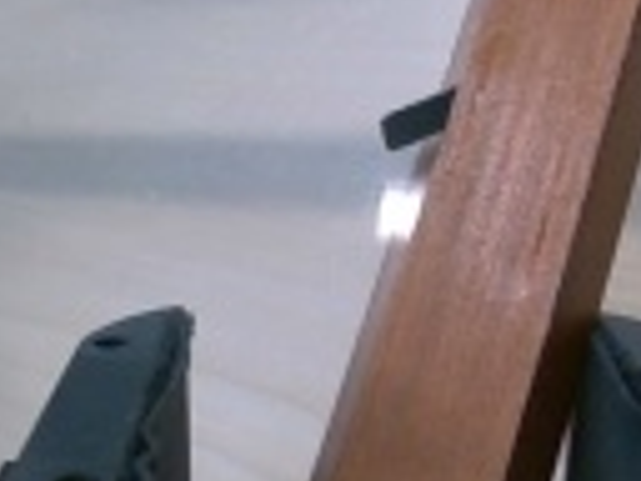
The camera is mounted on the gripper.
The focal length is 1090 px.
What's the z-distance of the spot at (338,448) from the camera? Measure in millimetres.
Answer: 97
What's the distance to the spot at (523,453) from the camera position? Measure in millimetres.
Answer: 86
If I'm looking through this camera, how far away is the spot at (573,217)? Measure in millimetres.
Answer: 91
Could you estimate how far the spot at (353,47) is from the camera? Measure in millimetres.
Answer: 157
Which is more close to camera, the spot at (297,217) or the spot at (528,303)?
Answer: spot at (528,303)
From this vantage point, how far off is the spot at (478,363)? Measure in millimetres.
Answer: 91
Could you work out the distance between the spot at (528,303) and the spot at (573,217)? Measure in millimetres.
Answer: 8
